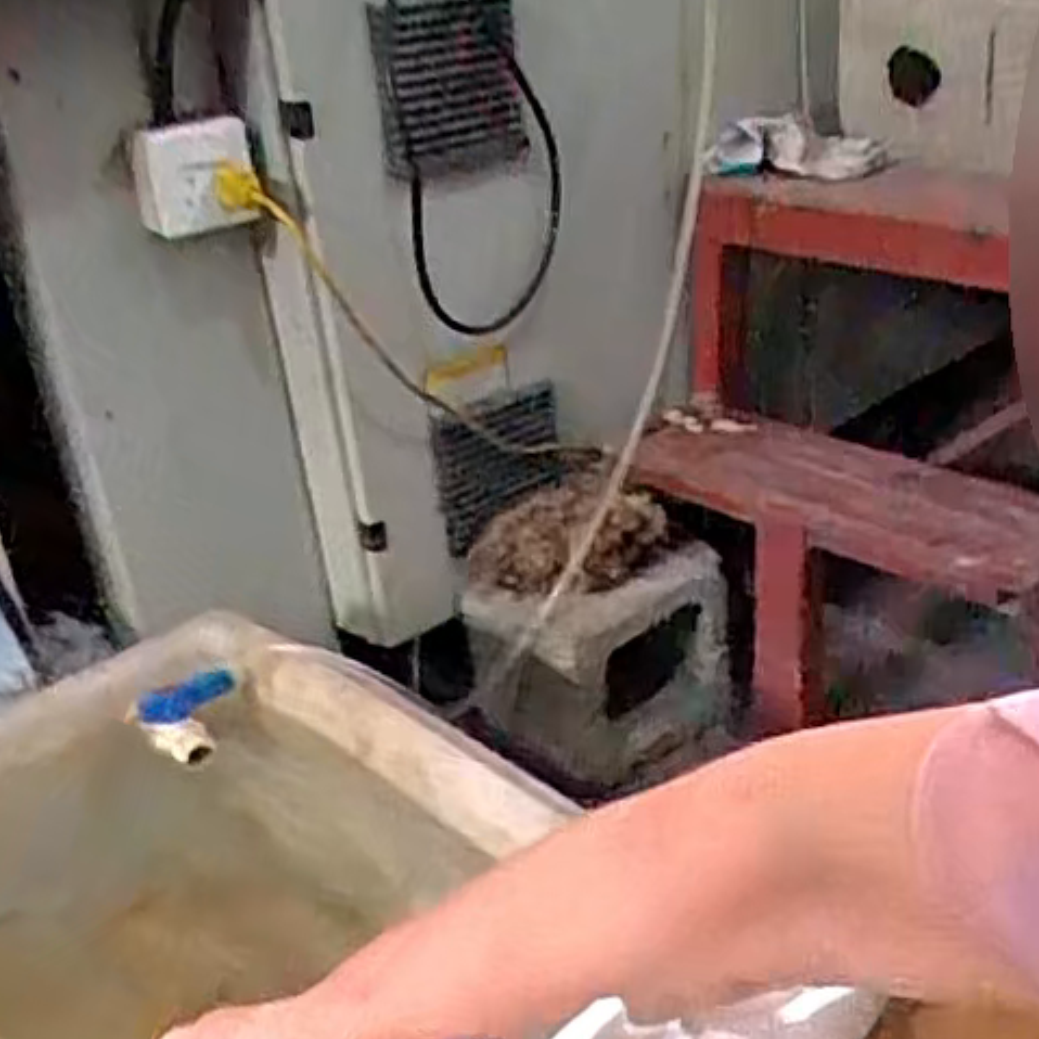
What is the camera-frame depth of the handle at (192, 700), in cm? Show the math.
Edge pixels: (136, 719), (236, 678)
Actual span parallel to the image plane ≈ 9.0 cm
Span in the image = sqrt((236 - 136)^2 + (719 - 678)^2) = 108 px
Focal length ≈ 1280 px
Depth = focal length * actual span / span in the image = 1280 * 9.0 / 108 = 106.7 cm
